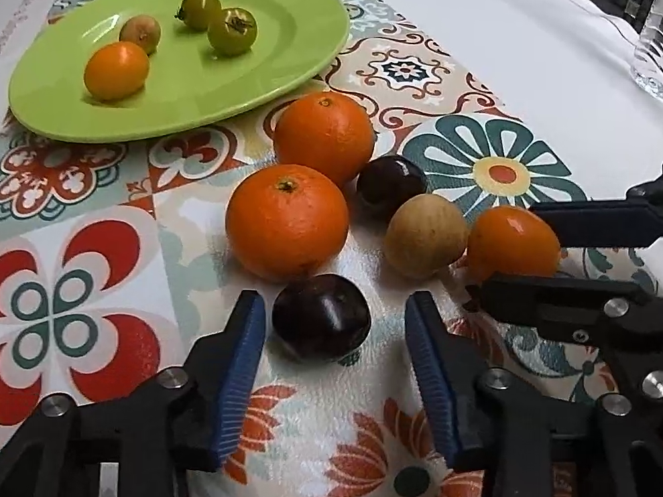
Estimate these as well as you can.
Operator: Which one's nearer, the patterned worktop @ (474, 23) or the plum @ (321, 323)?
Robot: the plum
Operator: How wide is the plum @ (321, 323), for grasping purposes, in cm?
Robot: 2.9 centimetres
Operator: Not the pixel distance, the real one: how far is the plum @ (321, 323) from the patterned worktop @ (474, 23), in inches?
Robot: 10.8 inches
